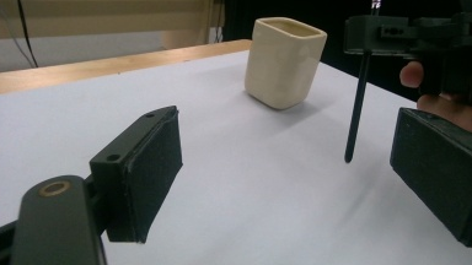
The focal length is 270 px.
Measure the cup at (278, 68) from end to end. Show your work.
Real span ≈ 13.1 cm
Edge pixels: (268, 105), (293, 20)
Span in the image = √((293 - 268)² + (105 - 20)²) = 89 px
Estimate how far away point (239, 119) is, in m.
0.340
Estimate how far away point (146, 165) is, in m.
0.065
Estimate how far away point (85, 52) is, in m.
1.907
